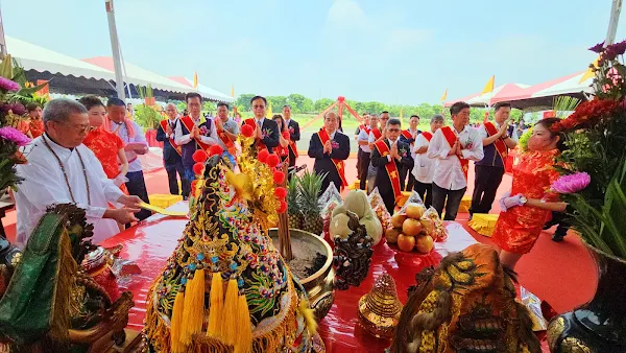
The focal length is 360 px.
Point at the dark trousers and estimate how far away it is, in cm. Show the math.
Location: (138, 191)
Edges: (134, 171), (145, 218)
Size in the image = sqrt((145 - 134)**2 + (218 - 171)**2) = 48 px
True size ~ 45.5 cm
Depth = focal length * true size / size in the image = 360 * 45.5 / 48 = 341.2 cm
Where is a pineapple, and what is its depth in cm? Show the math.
Location: (311, 202)
Edges: (308, 170), (313, 233)
Size in the image = sqrt((313 - 308)**2 + (233 - 170)**2) = 63 px
True size ~ 32.7 cm
Depth = focal length * true size / size in the image = 360 * 32.7 / 63 = 186.9 cm
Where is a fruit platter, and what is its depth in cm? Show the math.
Location: (415, 233)
Edges: (400, 262), (430, 208)
Size in the image = sqrt((430 - 400)**2 + (262 - 208)**2) = 62 px
True size ~ 28.5 cm
Depth = focal length * true size / size in the image = 360 * 28.5 / 62 = 165.5 cm
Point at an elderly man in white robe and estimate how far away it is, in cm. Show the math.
Location: (68, 175)
Edges: (44, 109), (96, 242)
Size in the image = sqrt((96 - 44)**2 + (242 - 109)**2) = 143 px
True size ~ 69.6 cm
Depth = focal length * true size / size in the image = 360 * 69.6 / 143 = 175.2 cm
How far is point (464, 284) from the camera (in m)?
0.842
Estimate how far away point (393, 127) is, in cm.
373.4
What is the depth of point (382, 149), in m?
3.683
